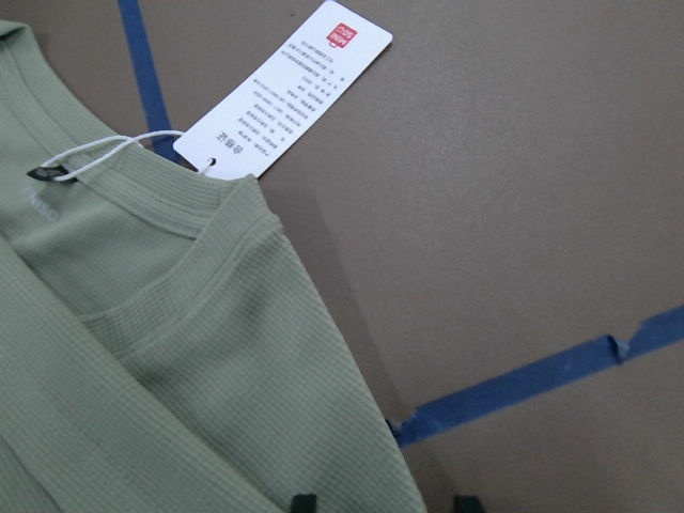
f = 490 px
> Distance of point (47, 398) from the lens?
6.4 inches
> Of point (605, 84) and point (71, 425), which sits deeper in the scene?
point (605, 84)
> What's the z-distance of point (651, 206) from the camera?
6.9 inches
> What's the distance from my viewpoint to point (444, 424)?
6.3 inches
